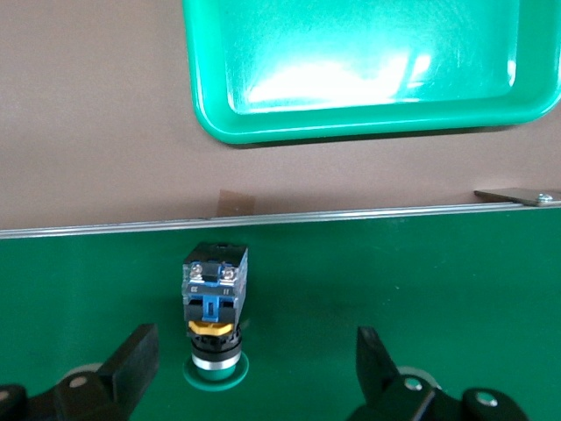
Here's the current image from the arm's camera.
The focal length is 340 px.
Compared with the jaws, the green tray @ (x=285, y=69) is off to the right.
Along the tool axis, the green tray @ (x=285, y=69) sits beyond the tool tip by 106 millimeters.
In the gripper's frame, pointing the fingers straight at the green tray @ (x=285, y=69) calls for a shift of 14 millimeters right and 154 millimeters up.
